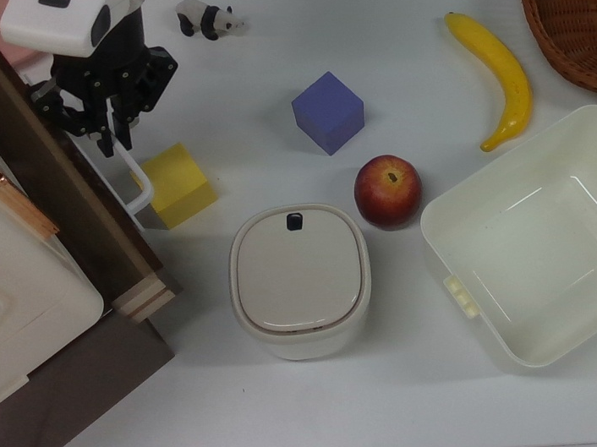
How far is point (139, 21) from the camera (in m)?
0.630
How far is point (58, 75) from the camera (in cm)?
63.6
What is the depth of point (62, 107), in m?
0.665
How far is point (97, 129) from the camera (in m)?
0.696
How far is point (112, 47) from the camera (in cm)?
61.3
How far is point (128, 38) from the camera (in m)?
0.619
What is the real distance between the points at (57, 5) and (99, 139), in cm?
19.6
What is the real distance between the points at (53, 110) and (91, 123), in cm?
4.9
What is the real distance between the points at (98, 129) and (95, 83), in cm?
6.3
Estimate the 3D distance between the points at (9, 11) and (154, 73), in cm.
17.6
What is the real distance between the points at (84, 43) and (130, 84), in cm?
14.1
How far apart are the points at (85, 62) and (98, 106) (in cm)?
6.7
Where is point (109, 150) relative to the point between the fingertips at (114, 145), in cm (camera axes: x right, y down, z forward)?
0.1, 0.5, -1.6
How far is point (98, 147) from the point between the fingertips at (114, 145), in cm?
2.3
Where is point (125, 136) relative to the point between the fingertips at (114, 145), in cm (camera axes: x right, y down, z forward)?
1.6, -0.9, -1.4
